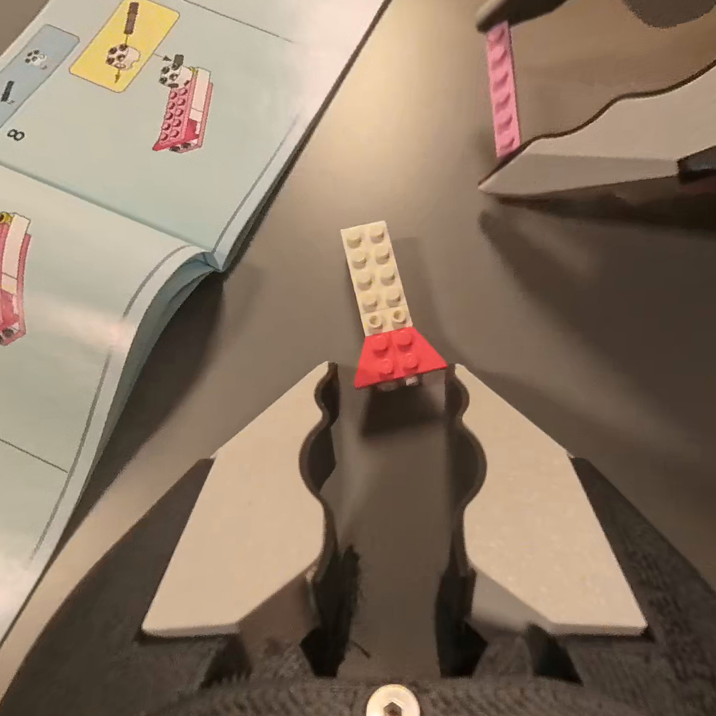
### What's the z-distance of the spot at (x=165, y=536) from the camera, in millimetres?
76 millimetres

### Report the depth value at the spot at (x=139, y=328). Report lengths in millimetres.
141 millimetres

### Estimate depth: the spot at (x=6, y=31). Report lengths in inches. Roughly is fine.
8 inches

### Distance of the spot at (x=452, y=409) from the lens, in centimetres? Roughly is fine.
13 centimetres

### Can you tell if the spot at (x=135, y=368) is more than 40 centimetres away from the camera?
No

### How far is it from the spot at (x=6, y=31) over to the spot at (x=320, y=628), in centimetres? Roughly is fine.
27 centimetres

